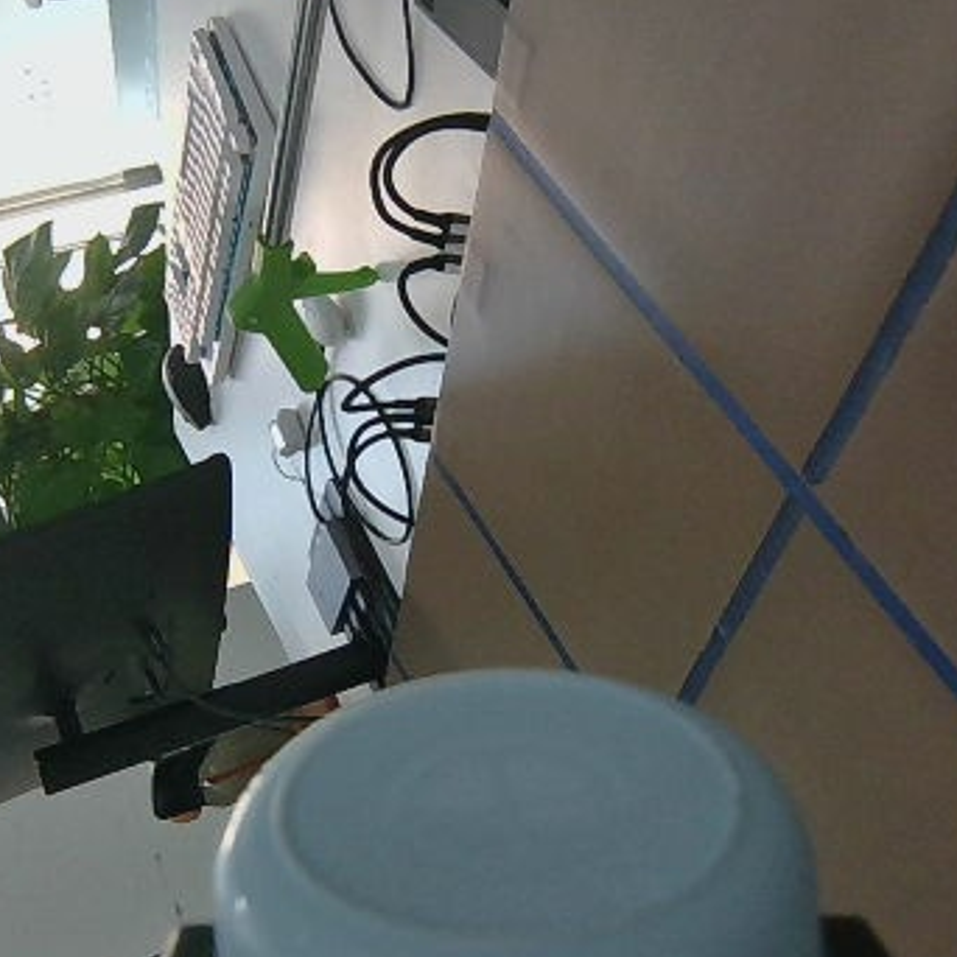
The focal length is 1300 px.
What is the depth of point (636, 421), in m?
0.576
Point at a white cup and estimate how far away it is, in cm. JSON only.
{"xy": [516, 899], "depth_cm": 11.1}
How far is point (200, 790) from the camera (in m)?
1.412
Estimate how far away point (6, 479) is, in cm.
297.4
